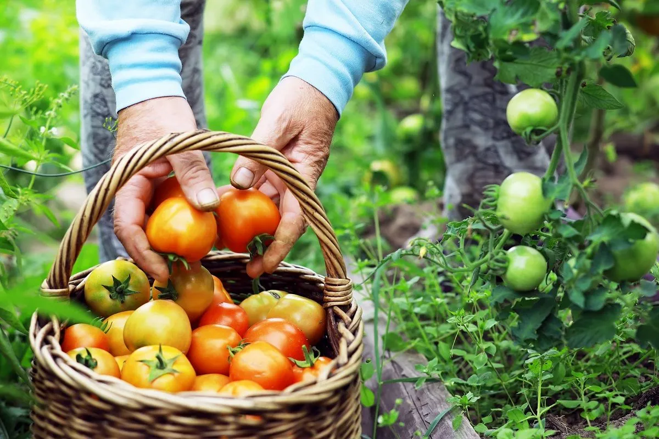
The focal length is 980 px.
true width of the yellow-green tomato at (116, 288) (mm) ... 70
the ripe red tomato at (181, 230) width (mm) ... 69
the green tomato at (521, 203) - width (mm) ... 58
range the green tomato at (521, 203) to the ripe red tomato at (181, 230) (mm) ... 330
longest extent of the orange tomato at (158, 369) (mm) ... 69
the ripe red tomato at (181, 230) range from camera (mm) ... 967
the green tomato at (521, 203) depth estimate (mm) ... 896
